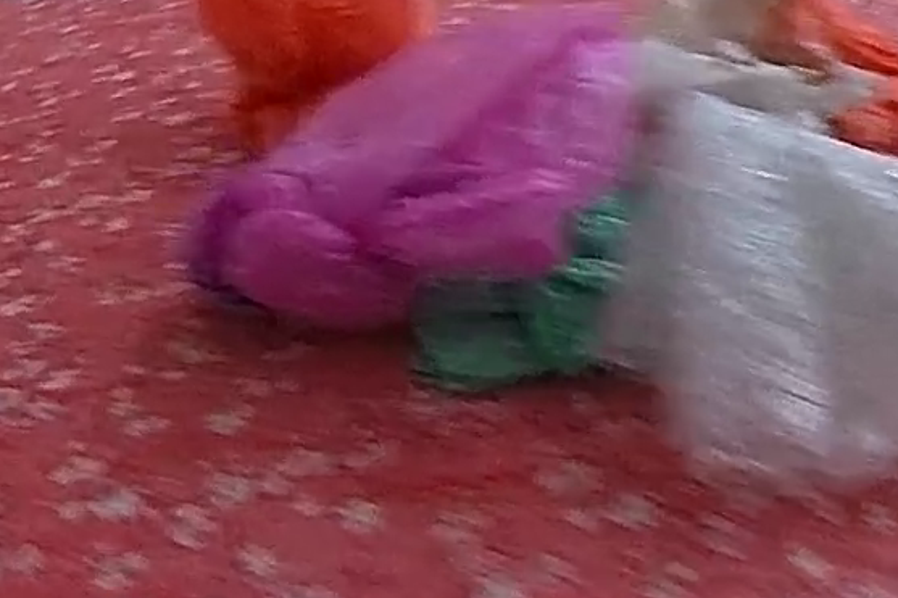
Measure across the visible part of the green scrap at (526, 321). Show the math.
Actual span ~ 6.0 cm
Endpoints: (423, 377), (618, 273)
Span in the image = sqrt((618 - 423)**2 + (377 - 273)**2) = 221 px
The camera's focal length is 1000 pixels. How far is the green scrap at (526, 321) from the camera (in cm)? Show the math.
Depth = focal length * actual span / span in the image = 1000 * 6.0 / 221 = 27.1 cm
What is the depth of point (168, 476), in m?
0.24
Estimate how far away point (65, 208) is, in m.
0.34
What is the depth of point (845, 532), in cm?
23.9
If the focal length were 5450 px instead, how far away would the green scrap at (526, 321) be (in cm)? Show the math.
Depth = focal length * actual span / span in the image = 5450 * 6.0 / 221 = 148.0 cm
